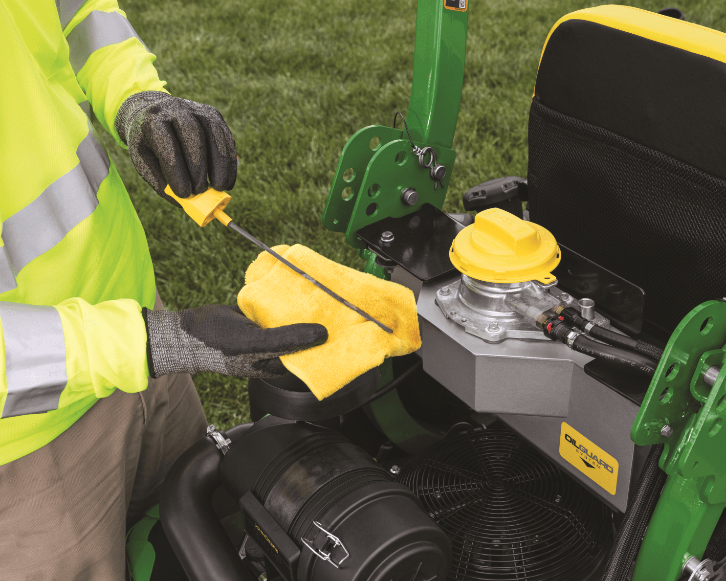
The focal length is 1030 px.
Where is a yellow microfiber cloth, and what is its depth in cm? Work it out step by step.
Location: (340, 321)
Opposite edges: (245, 276), (411, 351)
Size in pixels = √((411 − 245)² + (351 − 276)²) = 182 px
Real size ≈ 20.1 cm
Depth = focal length × real size ÷ size in pixels = 1030 × 20.1 ÷ 182 = 113.8 cm
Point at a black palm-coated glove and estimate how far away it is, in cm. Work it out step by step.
Location: (222, 342)
Opposite edges: (148, 341), (324, 342)
Size in pixels = √((324 − 148)² + (342 − 341)²) = 176 px
Real size ≈ 19.4 cm
Depth = focal length × real size ÷ size in pixels = 1030 × 19.4 ÷ 176 = 113.5 cm
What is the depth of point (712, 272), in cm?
117.8
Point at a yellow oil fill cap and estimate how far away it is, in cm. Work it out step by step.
Location: (505, 250)
Opposite edges: (451, 244), (559, 256)
Size in pixels = √((559 − 451)² + (256 − 244)²) = 109 px
Real size ≈ 12.1 cm
Depth = focal length × real size ÷ size in pixels = 1030 × 12.1 ÷ 109 = 114.3 cm
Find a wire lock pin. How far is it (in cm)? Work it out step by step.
Location: (422, 155)
Opposite edges: (396, 112), (443, 187)
Size in pixels = √((443 − 396)² + (187 − 112)²) = 89 px
Real size ≈ 11.7 cm
Depth = focal length × real size ÷ size in pixels = 1030 × 11.7 ÷ 89 = 135.4 cm
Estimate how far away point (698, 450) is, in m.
1.01
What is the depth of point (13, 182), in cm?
118.0
